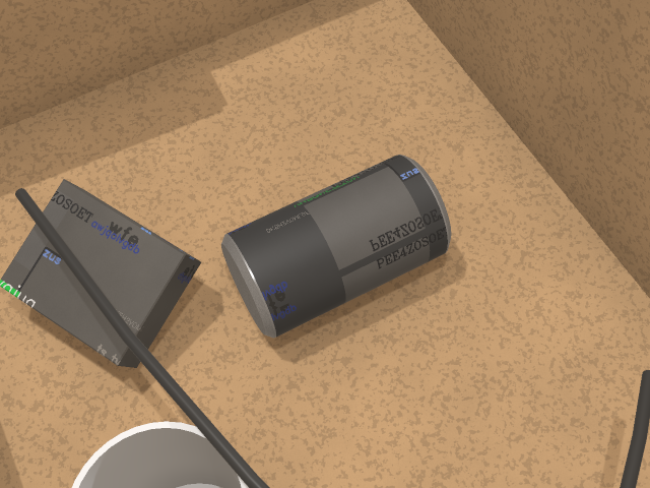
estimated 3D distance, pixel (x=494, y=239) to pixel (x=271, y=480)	203 mm
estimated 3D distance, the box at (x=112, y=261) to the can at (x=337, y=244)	128 mm
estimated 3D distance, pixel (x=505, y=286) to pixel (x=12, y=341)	301 mm
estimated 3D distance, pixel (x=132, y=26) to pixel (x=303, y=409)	288 mm
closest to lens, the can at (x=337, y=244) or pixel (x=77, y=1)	the can at (x=337, y=244)
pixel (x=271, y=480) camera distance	481 mm
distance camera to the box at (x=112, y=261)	495 mm
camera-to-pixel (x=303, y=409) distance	501 mm
